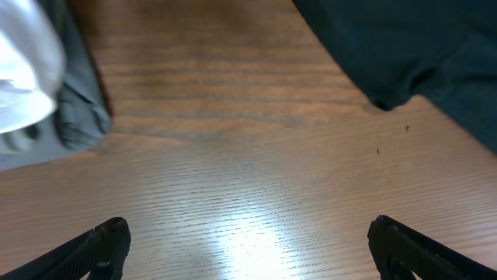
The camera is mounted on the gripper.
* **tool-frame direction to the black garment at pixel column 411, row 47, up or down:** up
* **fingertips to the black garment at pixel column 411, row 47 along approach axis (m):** 0.188
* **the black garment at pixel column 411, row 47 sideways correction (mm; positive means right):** 157
